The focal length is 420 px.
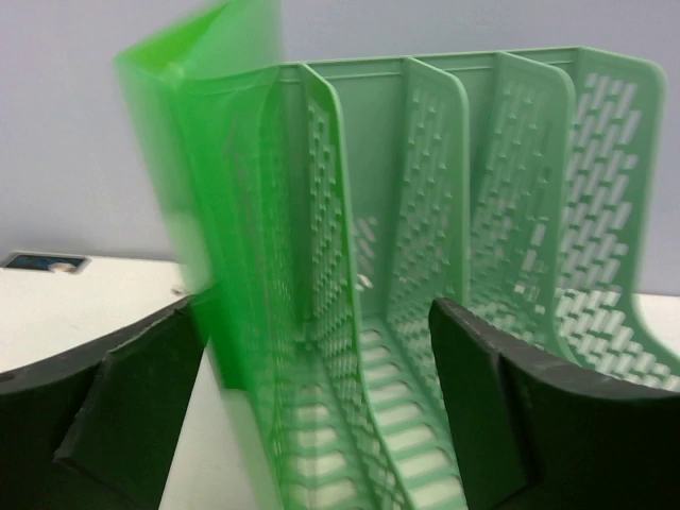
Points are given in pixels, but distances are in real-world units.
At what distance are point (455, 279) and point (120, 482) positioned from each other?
0.804 ft

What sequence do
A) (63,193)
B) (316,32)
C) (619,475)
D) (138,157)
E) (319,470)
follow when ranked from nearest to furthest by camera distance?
(619,475) → (319,470) → (316,32) → (138,157) → (63,193)

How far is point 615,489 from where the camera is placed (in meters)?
0.06

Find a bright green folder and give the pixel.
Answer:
(202,191)

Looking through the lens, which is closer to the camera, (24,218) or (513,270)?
(513,270)

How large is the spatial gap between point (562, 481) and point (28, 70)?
55.9 centimetres

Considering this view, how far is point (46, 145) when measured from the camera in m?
0.48

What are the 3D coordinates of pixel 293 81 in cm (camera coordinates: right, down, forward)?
(-2.6, -12.2, 28.5)

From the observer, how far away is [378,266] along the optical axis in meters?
0.41

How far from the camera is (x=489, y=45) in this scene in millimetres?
376

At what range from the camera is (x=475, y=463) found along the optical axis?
0.336 feet

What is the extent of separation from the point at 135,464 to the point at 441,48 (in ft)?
1.32

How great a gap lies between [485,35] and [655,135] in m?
0.17

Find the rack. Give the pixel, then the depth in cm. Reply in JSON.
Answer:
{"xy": [478, 213], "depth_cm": 38.8}

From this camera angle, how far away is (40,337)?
0.45 meters

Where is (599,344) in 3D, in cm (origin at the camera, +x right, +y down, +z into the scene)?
(24.0, 7.7, 37.0)

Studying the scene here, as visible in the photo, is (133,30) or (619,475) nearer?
(619,475)

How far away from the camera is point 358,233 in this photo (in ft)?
1.27

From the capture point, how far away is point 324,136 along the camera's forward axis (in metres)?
0.26
